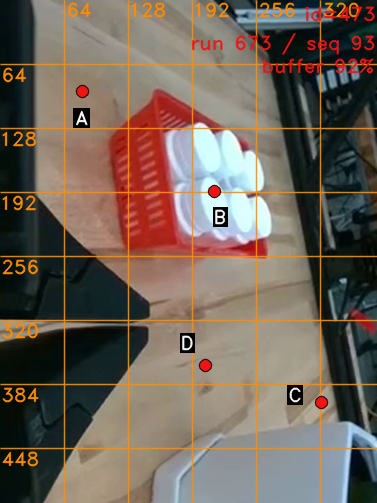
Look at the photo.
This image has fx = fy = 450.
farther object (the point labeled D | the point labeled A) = point labeled D
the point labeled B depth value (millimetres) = 319
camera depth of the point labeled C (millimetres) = 625
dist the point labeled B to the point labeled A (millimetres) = 124
